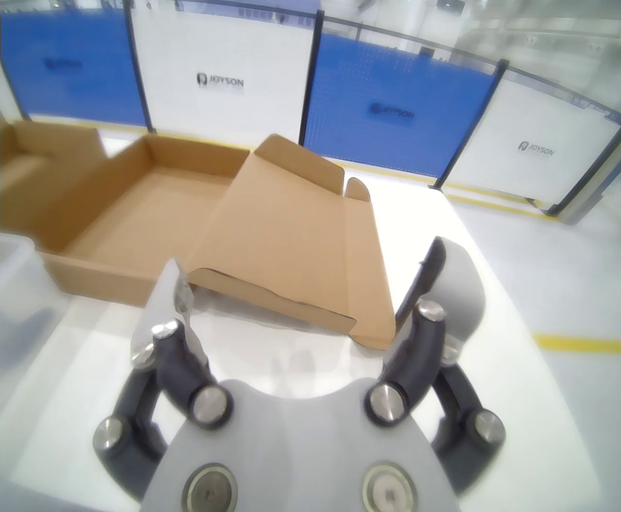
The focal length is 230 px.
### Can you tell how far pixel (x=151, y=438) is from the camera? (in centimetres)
around 6.7 cm

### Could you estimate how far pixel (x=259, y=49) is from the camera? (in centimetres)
around 175.9 cm

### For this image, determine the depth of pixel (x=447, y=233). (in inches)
around 18.9 in

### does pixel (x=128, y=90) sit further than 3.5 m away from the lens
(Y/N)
N

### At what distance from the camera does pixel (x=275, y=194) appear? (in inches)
around 15.6 in

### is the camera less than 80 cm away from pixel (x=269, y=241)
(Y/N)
Y

